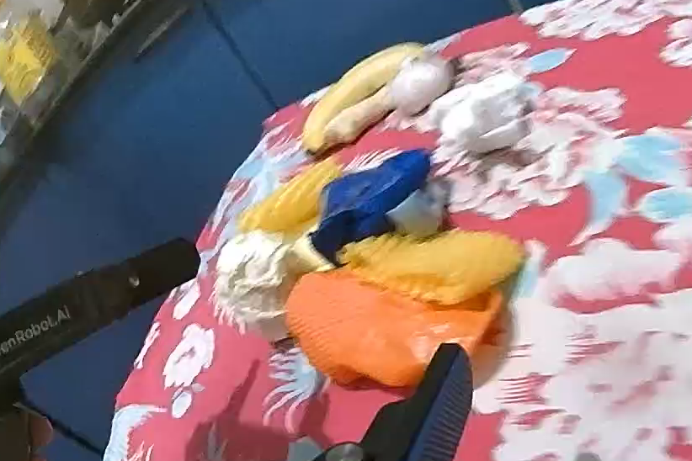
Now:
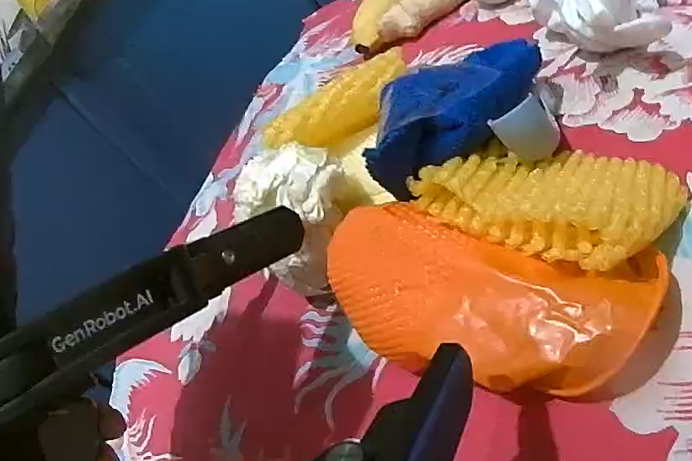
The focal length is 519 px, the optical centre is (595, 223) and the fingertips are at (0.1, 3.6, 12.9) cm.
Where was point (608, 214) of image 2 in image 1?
[455, 268]
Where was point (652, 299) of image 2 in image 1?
[481, 321]
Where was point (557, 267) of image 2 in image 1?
[429, 305]
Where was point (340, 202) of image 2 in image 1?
[293, 271]
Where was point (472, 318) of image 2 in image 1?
[375, 340]
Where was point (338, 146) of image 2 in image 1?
[292, 231]
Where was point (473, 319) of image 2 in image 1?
[375, 340]
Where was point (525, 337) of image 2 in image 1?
[405, 349]
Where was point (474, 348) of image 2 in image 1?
[375, 358]
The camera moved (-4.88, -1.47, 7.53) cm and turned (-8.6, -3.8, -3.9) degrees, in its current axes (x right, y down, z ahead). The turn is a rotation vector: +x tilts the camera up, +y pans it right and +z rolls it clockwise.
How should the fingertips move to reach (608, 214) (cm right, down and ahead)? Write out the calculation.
Match in image 1: (455, 268)
Lens distortion: small
With the camera's turn undone = (455, 268) rotated by (8.6, 3.8, 3.9) degrees = (491, 182)
Parallax in x = 491 − 608 = -117 px
Pixels from centre = 491 − 595 = -104 px
Depth = (focal length × move right − pixels from centre × move ahead) ÷ parallax = (519 × (-4.88) − (-104) × 7.53) ÷ (-117) = (-2532.72 − (-783.12)) ÷ (-117) = -1749.6 ÷ (-117) = 15.0 cm
Right of the camera = (x − centre x) × depth ÷ focal length = (608 − 595) × 15.0 ÷ 519 = 0.4 cm
Down from the camera = (y − centre y) × depth ÷ focal length = (214 − 223) × 15.0 ÷ 519 = -0.3 cm
Offset = (right, down, depth) − fingertips = (0.4, -0.3, 15.0) − (0.1, 3.6, 12.9) = (0.3, -3.9, 2.1) cm
Would closing now pinch that exact spot? no
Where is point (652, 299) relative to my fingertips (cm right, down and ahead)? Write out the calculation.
Match in image 1: (481, 321)
Lens distortion: small
With the camera's turn undone = (481, 321) rotated by (8.6, 3.8, 3.9) degrees = (515, 235)
Parallax in x = 515 − 652 = -137 px
Pixels from centre = 515 − 595 = -80 px
Depth = (focal length × move right − pixels from centre × move ahead) ÷ parallax = (519 × (-4.88) − (-80) × 7.53) ÷ (-137) = (-2532.72 − (-602.4)) ÷ (-137) = -1930.32 ÷ (-137) = 14.1 cm
Right of the camera = (x − centre x) × depth ÷ focal length = (652 − 595) × 14.1 ÷ 519 = 1.5 cm
Down from the camera = (y − centre y) × depth ÷ focal length = (299 − 223) × 14.1 ÷ 519 = 2.1 cm
Offset = (right, down, depth) − fingertips = (1.5, 2.1, 14.1) − (0.1, 3.6, 12.9) = (1.4, -1.5, 1.2) cm
Would closing now pinch that exact spot? no
